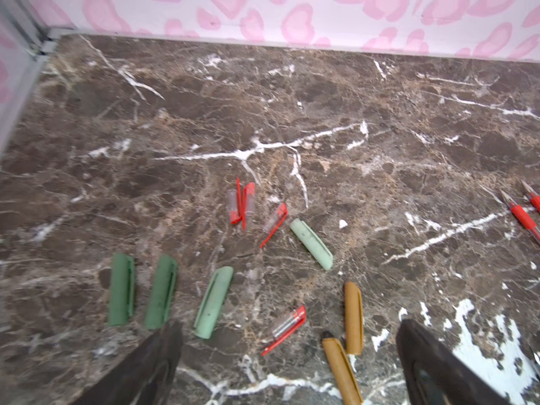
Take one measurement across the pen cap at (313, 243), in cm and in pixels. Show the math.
Real span ≈ 6.0 cm
Edge pixels: (293, 219), (332, 266)
Span in pixels = √((332 - 293)² + (266 - 219)²) = 61 px
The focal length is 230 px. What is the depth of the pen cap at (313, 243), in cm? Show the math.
Distance from the camera = focal length · real span / span in pixels = 230 · 6.0 / 61 = 22.6 cm
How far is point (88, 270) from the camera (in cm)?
21.1
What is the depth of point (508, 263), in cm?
26.3
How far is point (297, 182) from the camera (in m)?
0.274
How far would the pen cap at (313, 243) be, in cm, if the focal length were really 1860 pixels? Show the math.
Distance from the camera = focal length · real span / span in pixels = 1860 · 6.0 / 61 = 183.0 cm
